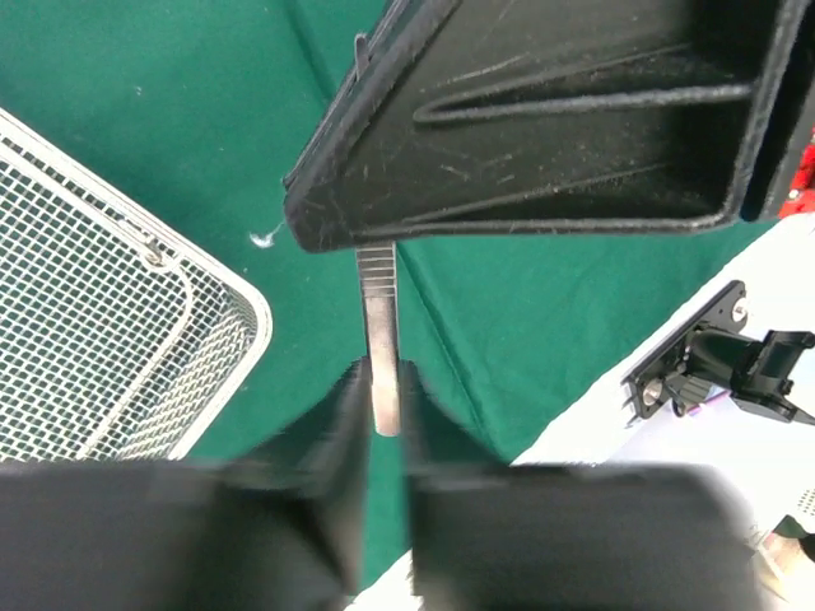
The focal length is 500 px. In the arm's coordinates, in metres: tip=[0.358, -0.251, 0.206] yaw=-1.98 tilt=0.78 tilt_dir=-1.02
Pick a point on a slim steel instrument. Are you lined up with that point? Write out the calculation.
Slim steel instrument: pixel (378, 318)
Going straight down, the gripper lands at: (251, 267)
Offset right in the picture ≈ -0.012 m, after correcting for the viewing angle (in raw pixels, the point is right of the landing spot)
Offset up in the picture ≈ 0.022 m, after correcting for the viewing angle (in raw pixels, the point is below the landing spot)
Picture right, in the arm's axes = (cos(yaw), sin(yaw)) = (cos(-1.98), sin(-1.98)) = (-0.398, -0.917)
Picture up, in the arm's axes = (-sin(yaw), cos(yaw)) = (0.917, -0.398)
Move = offset right * picture right + offset up * picture up = -0.012 * (-0.398, -0.917) + 0.022 * (0.917, -0.398) = (0.025, 0.002) m
New position = tip + move = (0.358, -0.251) + (0.025, 0.002) = (0.383, -0.249) m
Distance to move = sqrt(0.025^2 + 0.002^2) = 0.025 m
Lined up (within 0.02 m)? 0.025 >= 0.02, so no
